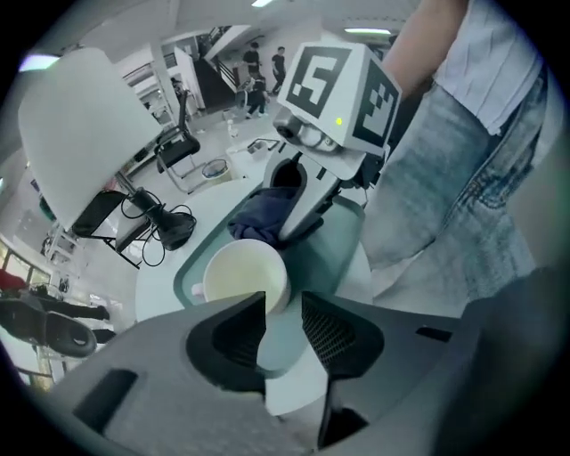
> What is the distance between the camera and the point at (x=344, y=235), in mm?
232 mm
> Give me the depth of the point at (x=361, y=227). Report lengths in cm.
23.7 cm
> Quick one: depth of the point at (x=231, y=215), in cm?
26.8 cm
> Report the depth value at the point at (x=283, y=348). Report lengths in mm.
147 mm
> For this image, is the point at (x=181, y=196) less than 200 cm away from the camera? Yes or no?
Yes
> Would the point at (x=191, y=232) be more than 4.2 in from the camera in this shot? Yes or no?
Yes
